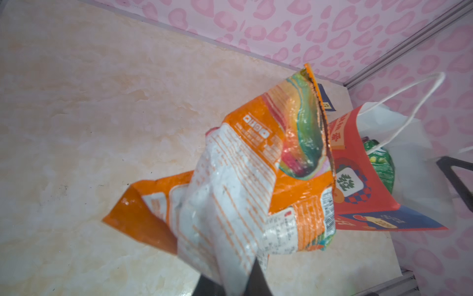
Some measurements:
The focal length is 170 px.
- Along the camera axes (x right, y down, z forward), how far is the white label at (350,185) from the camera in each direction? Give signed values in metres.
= (0.185, 0.055, 0.254)
